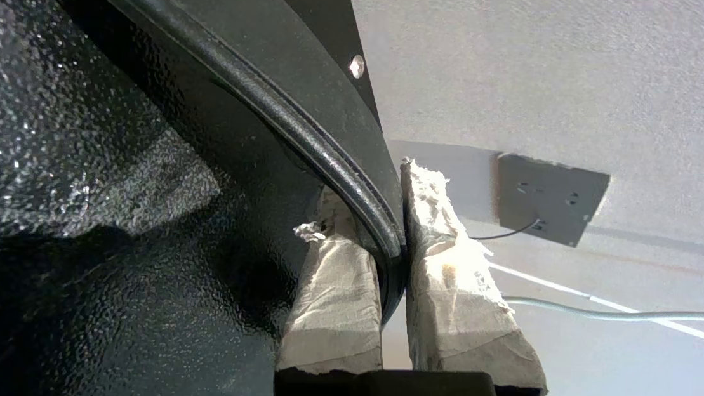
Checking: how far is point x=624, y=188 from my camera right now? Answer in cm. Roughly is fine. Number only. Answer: 35
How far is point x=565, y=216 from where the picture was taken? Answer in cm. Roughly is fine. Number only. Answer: 42
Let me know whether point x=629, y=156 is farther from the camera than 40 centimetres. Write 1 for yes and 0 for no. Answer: 0
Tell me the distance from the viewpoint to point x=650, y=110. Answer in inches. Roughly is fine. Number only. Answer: 10
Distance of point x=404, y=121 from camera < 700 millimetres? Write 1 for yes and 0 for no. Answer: 1
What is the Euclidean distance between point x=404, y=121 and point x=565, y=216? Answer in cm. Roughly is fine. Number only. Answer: 20
